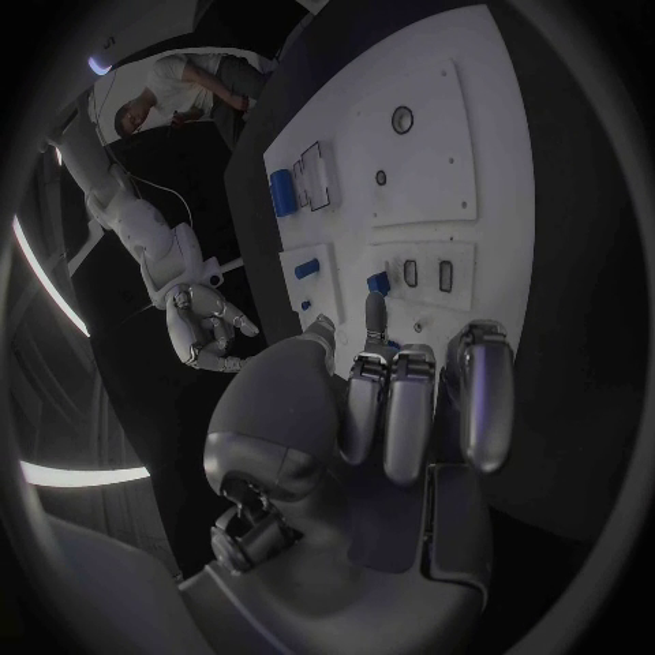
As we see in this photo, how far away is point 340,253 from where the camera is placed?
0.741 feet

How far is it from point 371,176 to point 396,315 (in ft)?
0.400

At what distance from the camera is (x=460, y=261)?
13.2cm

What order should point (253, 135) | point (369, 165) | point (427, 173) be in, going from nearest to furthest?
point (427, 173) → point (369, 165) → point (253, 135)

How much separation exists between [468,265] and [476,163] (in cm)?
6.9

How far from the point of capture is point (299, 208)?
0.249 meters

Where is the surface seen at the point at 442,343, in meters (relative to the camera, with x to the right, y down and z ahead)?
(0.113, 0.011, 0.168)

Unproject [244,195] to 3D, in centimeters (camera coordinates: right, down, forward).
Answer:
(-20.1, -25.0, 36.6)

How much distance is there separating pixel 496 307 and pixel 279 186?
27.7cm

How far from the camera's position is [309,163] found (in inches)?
7.39

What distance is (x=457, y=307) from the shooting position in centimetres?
14.5

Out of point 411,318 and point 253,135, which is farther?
point 253,135

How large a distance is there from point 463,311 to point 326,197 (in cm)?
17.0

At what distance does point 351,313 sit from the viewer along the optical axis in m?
0.247

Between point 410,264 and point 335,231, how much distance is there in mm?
101

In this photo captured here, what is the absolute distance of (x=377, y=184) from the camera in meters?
0.161

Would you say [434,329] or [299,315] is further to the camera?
[299,315]

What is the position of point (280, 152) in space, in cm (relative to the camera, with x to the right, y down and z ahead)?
(-7.9, -22.2, 23.5)

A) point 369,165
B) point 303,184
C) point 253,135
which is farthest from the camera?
point 253,135

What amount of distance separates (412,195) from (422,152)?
0.110 ft

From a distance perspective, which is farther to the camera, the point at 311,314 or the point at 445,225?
the point at 311,314

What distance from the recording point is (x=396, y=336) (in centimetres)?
20.7

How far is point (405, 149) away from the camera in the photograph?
12.9 centimetres
